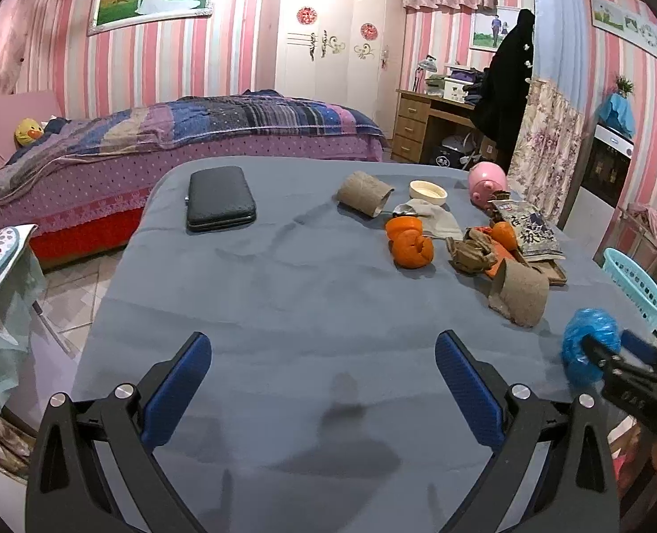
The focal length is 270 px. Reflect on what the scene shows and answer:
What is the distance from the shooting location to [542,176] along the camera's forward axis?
1.076m

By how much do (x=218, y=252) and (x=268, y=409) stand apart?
0.159 metres

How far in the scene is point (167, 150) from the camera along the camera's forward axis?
838mm

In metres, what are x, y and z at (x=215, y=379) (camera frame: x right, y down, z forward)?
(-0.069, 0.070, 0.148)

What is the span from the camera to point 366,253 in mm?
271

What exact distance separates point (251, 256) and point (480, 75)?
8.182ft

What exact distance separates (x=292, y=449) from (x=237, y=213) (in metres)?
0.239

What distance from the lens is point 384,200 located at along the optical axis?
352mm

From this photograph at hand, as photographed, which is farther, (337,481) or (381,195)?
(381,195)

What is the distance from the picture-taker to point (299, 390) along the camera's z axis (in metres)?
0.152

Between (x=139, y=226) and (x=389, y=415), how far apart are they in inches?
12.79

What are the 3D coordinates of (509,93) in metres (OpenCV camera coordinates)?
(1.170, -1.092, 1.209)

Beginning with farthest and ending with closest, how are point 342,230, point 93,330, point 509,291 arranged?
point 342,230 > point 509,291 > point 93,330

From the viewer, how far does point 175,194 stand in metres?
0.332

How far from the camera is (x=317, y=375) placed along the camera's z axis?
16.2 cm

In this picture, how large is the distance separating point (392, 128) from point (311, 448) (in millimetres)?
3468

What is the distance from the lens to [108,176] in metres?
0.746

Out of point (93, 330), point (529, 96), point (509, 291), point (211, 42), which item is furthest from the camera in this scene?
point (211, 42)

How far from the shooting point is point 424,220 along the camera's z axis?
315 millimetres

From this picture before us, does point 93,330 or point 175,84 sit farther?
point 175,84

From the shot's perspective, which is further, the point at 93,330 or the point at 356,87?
the point at 356,87

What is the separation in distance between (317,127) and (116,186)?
892 millimetres

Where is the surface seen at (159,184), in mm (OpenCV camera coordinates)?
(-283, -135, 383)
